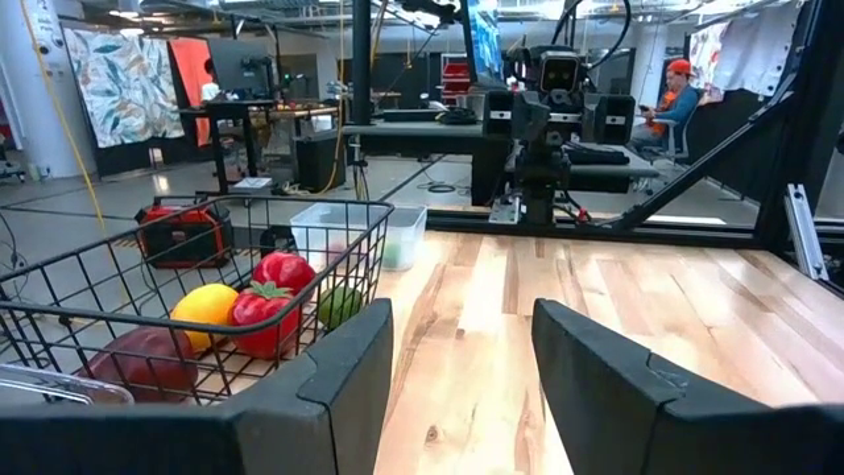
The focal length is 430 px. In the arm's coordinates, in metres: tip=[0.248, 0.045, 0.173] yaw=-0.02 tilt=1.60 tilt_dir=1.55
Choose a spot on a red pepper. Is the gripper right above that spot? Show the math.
Red pepper: pixel (261, 301)
Spot straight below the gripper: below the picture
Offset right in the picture ≈ -0.162 m
Offset up in the picture ≈ 0.255 m
Picture right, in the arm's axes = (cos(yaw), sin(yaw)) = (cos(-0.02), sin(-0.02)) = (1.000, -0.020)
Picture up, in the arm's axes = (-sin(yaw), cos(yaw)) = (0.020, 1.000)
Move = offset right * picture right + offset up * picture up = -0.162 * (1.000, -0.020) + 0.255 * (0.020, 1.000) = (-0.157, 0.258) m
Target = tip + move = (0.248, 0.045) + (-0.157, 0.258) = (0.091, 0.303) m
Distance to move = sqrt((-0.157)^2 + 0.258^2) = 0.302 m
Lined up (within 0.02 m)? 0.302 >= 0.02, so no
